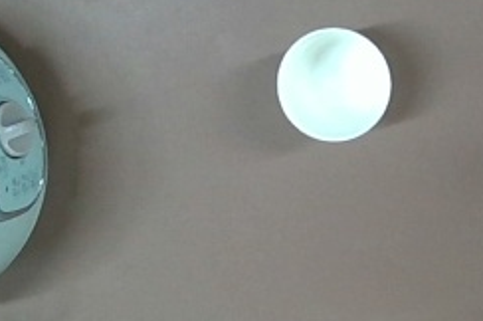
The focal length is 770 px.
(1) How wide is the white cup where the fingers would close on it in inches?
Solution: Maybe 3.2 inches.
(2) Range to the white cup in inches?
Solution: Approximately 22.0 inches.
